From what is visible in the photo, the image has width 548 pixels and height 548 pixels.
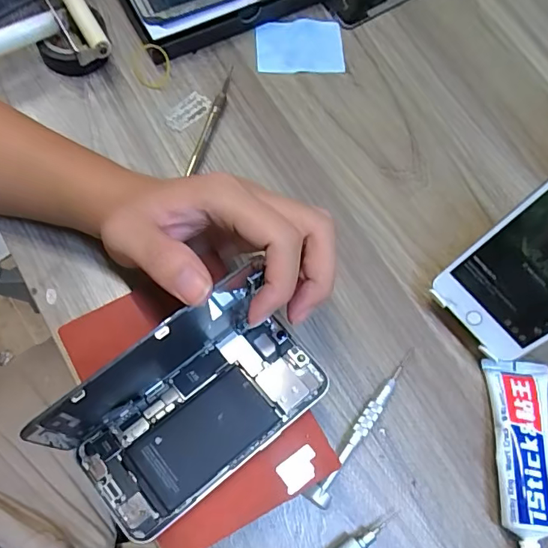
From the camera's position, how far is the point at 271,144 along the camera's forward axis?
400 mm

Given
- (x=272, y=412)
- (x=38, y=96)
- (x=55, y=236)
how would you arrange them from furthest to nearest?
(x=38, y=96), (x=55, y=236), (x=272, y=412)

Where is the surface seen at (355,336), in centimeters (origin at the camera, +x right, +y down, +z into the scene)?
(5.7, 5.0, 34.2)

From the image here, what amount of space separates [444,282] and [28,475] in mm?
404

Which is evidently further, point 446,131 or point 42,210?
point 446,131

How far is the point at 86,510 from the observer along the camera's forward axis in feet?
1.40

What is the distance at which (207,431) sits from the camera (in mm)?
261

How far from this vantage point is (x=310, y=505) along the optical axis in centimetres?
29.0

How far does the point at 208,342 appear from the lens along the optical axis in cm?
27.5

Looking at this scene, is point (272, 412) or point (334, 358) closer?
point (272, 412)

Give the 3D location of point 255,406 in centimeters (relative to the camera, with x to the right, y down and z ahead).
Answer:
(-1.2, 8.2, 26.9)

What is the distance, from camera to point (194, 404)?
0.27m

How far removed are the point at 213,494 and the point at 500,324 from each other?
0.22 metres

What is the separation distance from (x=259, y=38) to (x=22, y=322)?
897 millimetres

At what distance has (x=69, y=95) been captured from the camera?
15.96 inches

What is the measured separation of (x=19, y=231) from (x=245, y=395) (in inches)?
8.62

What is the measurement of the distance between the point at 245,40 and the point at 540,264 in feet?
1.00

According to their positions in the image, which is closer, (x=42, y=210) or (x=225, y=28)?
(x=42, y=210)

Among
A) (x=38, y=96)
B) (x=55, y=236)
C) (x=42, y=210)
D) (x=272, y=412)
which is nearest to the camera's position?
(x=272, y=412)

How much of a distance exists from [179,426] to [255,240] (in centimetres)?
11.6

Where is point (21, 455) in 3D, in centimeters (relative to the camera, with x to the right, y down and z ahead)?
(-24.5, 17.9, 41.5)

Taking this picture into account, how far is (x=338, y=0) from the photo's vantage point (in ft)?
1.49

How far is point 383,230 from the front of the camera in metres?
0.38
